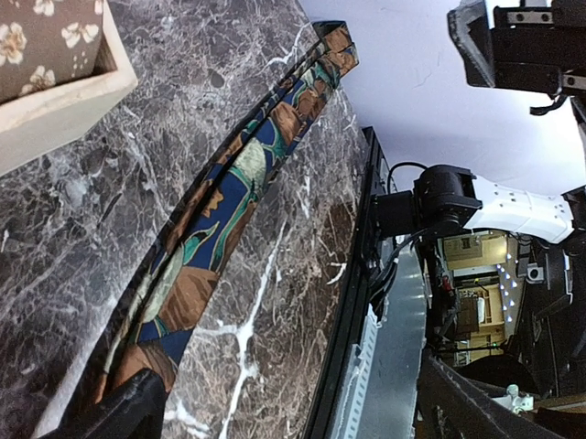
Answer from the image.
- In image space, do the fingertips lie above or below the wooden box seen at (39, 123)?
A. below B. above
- A. below
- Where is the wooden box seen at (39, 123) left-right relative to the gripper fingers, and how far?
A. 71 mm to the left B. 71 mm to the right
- A. 71 mm to the left
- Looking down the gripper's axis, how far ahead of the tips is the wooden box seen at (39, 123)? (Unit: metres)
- 0.008 m
